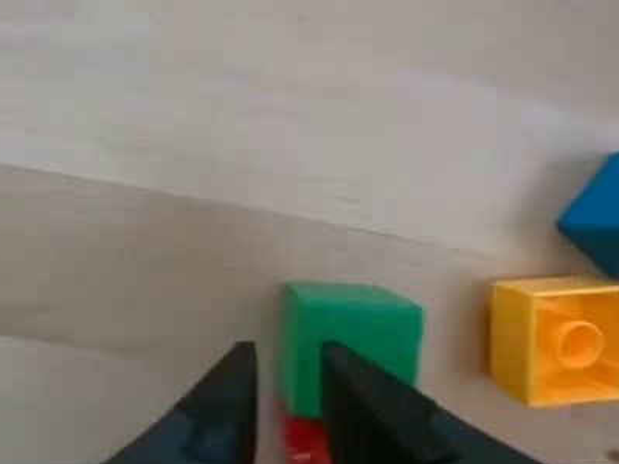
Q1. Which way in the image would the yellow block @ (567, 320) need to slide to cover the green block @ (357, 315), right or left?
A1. left

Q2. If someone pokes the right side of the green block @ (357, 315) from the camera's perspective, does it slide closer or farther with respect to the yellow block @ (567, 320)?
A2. farther

